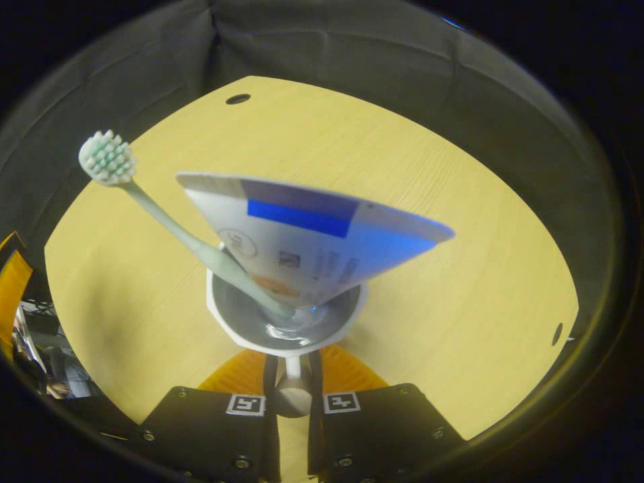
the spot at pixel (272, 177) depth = 11.1 in.
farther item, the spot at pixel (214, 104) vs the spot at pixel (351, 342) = The spot at pixel (214, 104).
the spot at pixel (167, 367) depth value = 6.8 in.
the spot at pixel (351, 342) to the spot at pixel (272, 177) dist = 10.2 in.
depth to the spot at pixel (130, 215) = 10.4 in.
